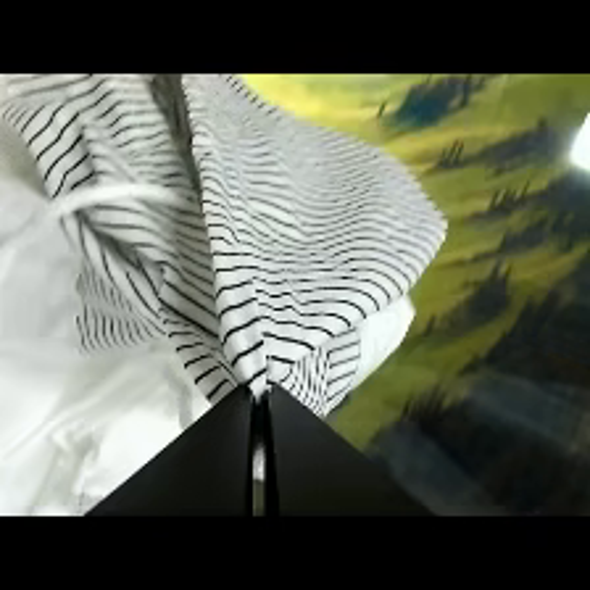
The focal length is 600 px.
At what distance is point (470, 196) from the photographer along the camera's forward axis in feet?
1.537

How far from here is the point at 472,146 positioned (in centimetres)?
42.9

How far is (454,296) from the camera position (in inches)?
20.10

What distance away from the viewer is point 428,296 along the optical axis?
0.503m

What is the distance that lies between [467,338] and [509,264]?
2.83 inches

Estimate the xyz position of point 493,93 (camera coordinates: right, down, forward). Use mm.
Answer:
(160, -156, 409)

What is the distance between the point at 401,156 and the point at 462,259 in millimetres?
135

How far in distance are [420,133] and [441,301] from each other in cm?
15.7

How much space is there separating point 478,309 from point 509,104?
0.568 ft

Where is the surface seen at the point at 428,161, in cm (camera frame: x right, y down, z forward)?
(11.9, -11.2, 41.8)

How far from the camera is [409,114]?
15.62 inches

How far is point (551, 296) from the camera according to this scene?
53.3 cm

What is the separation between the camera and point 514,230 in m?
0.508

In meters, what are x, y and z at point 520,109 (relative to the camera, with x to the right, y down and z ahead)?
(0.184, -0.150, 0.424)

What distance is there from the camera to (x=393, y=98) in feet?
1.281

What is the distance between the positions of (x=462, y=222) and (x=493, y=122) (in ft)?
0.286

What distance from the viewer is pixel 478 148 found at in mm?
431

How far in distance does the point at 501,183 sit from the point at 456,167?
0.195 ft
